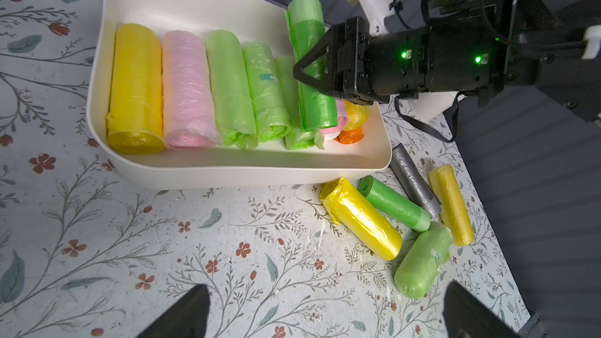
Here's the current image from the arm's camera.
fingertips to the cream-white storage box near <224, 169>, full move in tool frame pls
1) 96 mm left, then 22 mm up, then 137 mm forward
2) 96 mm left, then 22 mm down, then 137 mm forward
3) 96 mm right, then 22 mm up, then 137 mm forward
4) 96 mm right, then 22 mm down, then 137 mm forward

2

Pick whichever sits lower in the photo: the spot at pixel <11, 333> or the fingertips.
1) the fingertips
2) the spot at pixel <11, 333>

2

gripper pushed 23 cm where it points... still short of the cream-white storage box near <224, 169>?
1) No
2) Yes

1

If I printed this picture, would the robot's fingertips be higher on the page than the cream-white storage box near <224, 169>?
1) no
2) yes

1

